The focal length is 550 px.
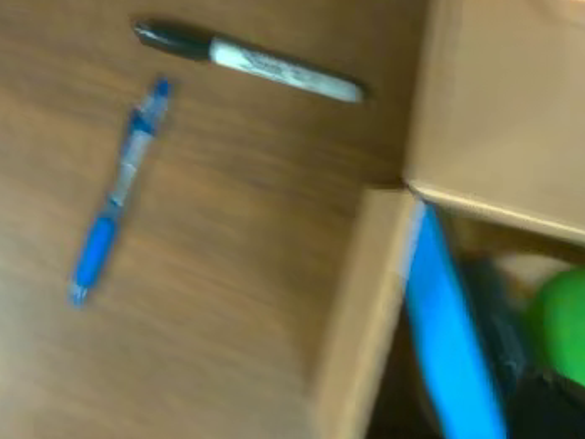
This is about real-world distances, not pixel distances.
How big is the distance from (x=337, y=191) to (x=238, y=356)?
115 millimetres

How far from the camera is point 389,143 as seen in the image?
323 mm

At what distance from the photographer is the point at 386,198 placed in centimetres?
27.5

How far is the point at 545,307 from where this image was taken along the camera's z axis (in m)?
0.296

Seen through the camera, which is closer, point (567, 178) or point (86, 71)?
point (567, 178)

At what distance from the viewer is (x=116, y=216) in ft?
1.055

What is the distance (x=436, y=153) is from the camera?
0.230 m

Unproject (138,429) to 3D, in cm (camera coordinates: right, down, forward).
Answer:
(-9.4, 12.8, 33.0)

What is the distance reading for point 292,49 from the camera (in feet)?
1.046

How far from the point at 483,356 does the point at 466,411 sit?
0.025 meters

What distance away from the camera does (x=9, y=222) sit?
32.1 cm

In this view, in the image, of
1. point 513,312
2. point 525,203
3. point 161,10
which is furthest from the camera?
point 161,10

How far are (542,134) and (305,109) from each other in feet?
0.428

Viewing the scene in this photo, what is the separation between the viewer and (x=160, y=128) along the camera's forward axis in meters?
0.320

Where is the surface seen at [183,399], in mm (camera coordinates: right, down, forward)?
(-66, 109, 329)

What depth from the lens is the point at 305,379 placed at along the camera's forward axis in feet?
1.083

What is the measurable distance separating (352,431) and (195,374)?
12.9 centimetres

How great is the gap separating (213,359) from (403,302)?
4.63 inches

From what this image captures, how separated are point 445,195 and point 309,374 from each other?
15.6 cm

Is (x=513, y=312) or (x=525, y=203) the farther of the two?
(x=513, y=312)

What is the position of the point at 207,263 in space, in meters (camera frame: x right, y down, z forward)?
(-0.052, 0.026, 0.325)

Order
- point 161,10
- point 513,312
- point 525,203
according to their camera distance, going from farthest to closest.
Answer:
point 161,10 → point 513,312 → point 525,203

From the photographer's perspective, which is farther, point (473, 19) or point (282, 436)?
point (282, 436)
